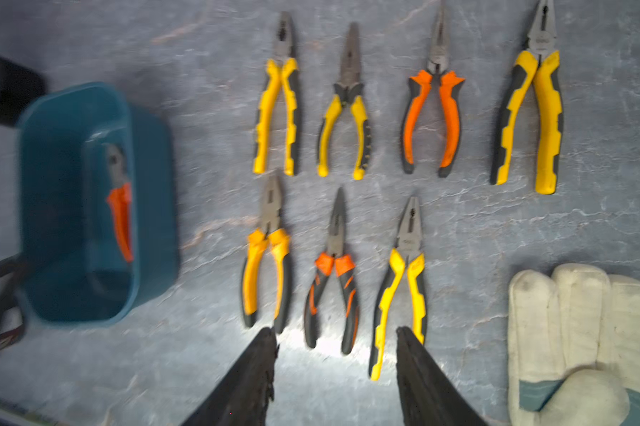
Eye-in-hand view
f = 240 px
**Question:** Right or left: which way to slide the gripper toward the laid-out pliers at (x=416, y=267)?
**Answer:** right

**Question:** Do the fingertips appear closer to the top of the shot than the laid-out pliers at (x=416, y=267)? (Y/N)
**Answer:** N

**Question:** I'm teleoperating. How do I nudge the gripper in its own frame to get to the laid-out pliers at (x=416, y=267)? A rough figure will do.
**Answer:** 81 mm right; 67 mm down; 125 mm forward

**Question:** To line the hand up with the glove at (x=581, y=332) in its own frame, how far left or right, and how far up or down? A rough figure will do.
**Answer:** 217 mm right; 98 mm down

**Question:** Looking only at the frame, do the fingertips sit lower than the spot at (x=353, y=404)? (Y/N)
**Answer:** N

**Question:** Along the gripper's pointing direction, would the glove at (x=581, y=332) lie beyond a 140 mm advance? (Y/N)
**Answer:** N

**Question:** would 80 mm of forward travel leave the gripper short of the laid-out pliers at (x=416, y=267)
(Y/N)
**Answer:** Y

